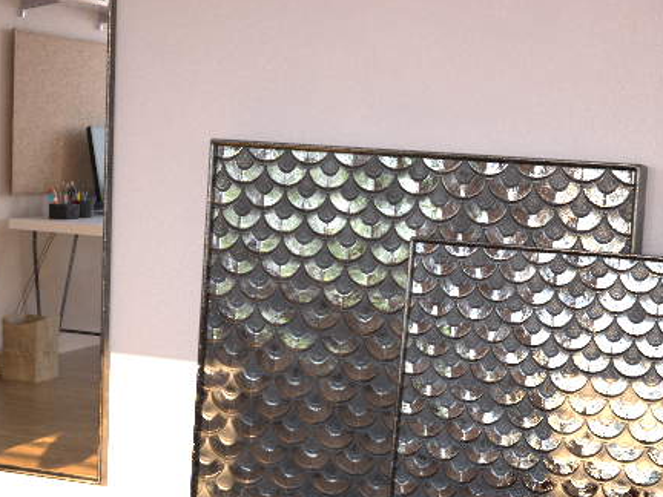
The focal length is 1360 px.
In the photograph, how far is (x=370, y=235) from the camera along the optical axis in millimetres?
3773

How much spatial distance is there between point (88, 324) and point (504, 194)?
4.62ft

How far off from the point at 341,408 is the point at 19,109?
139cm

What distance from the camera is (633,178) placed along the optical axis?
348cm

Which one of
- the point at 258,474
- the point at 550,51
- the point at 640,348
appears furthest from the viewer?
the point at 258,474

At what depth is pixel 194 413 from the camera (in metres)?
3.99

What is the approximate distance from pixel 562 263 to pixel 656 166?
14.4 inches

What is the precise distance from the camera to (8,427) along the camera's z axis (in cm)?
440

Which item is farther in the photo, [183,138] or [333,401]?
[183,138]

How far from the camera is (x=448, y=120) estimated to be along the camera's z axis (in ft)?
12.3

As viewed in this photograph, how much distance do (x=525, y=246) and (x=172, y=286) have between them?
3.82ft

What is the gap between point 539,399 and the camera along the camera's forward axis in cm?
349

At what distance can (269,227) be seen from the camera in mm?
3896

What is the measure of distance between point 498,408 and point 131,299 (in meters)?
1.26

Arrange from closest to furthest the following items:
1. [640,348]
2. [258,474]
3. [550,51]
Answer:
1. [640,348]
2. [550,51]
3. [258,474]

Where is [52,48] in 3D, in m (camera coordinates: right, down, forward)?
(-0.83, -0.60, 4.23)

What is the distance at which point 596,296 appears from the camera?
3445 mm

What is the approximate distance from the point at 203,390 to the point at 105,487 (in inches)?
21.7

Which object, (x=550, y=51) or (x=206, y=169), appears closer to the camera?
(x=550, y=51)

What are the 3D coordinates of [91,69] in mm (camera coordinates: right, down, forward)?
(-710, -533, 4184)

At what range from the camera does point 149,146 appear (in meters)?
4.14

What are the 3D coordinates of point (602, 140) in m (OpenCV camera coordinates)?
(0.72, -0.29, 3.58)

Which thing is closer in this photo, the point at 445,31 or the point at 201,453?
the point at 445,31
